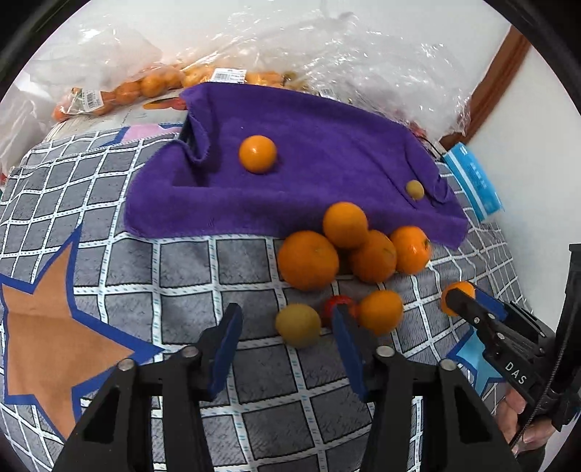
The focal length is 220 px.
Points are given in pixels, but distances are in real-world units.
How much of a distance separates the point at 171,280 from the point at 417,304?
0.201m

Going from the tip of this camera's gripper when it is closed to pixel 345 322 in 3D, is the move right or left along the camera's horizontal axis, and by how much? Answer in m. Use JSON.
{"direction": "right", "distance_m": 0.027}

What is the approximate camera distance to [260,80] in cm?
24.9

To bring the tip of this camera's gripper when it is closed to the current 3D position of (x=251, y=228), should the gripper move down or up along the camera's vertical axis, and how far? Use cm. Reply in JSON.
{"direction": "up", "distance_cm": 5.1}

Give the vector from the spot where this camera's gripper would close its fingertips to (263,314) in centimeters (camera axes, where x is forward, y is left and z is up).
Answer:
(0.8, 1.5, -0.4)

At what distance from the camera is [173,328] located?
4.51 inches

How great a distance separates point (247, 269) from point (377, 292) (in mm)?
92

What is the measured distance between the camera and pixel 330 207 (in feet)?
0.481

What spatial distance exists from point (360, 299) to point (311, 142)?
0.613 ft

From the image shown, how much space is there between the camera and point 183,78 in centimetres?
24.3

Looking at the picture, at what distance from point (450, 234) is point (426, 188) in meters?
0.080

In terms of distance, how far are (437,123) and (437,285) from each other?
0.425 metres

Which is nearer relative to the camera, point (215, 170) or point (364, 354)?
point (364, 354)

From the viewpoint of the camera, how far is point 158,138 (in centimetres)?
18.5

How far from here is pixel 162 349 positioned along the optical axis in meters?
0.105

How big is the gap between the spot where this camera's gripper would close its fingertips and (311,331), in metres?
0.019

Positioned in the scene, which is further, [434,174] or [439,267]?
[434,174]

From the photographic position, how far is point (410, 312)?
0.553 feet

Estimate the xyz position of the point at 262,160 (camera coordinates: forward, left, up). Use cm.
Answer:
(17.4, 2.0, 7.6)

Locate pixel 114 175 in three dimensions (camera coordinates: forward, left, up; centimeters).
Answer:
(15.4, 16.1, 7.2)

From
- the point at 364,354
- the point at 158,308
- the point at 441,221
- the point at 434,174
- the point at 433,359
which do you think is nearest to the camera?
the point at 364,354

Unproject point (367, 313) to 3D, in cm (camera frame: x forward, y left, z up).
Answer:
(13.7, -5.3, -4.0)

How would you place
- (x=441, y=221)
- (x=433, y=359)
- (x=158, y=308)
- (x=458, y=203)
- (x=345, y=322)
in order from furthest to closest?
(x=458, y=203) > (x=441, y=221) > (x=433, y=359) > (x=158, y=308) > (x=345, y=322)

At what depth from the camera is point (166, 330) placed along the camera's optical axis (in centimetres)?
11.2

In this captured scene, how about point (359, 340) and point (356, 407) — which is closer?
point (359, 340)

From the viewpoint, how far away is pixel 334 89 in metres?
0.275

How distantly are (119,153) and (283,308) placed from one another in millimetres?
225
